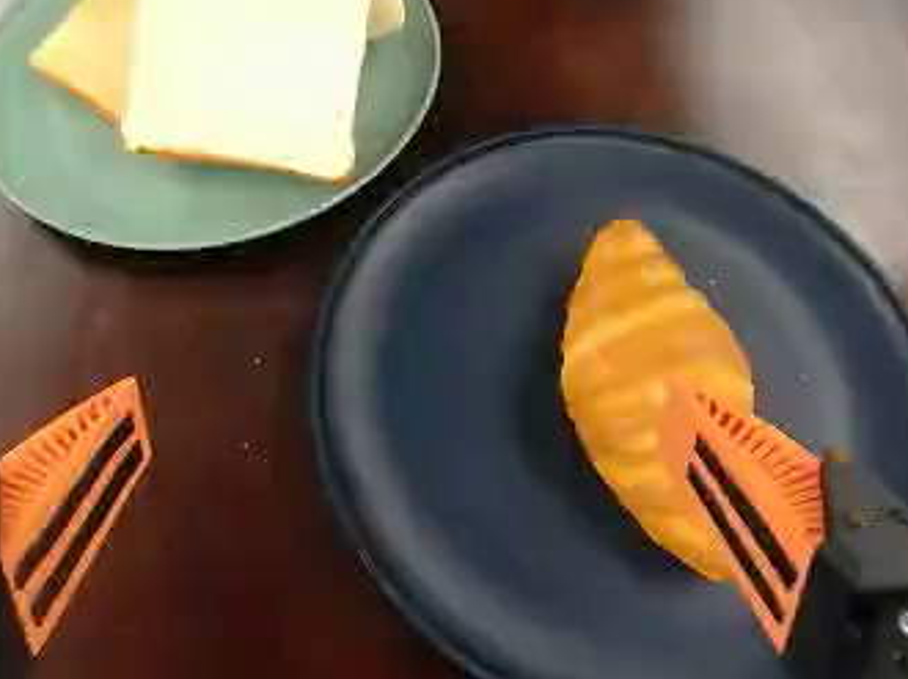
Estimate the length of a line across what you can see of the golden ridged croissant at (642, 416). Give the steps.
Physical size ≈ 6.9 cm
Edges: (589, 455), (738, 346)
Apparent size = √((738 - 589)² + (455 - 346)²) = 185 px
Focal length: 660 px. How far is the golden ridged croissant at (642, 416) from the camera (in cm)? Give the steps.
Depth = focal length × physical size / apparent size = 660 × 6.9 / 185 = 24.6 cm
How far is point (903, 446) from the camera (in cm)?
25.8
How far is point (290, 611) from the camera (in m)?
0.242
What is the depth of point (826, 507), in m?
0.122
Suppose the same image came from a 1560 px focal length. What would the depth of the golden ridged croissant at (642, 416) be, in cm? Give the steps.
Depth = focal length × physical size / apparent size = 1560 × 6.9 / 185 = 58.2 cm
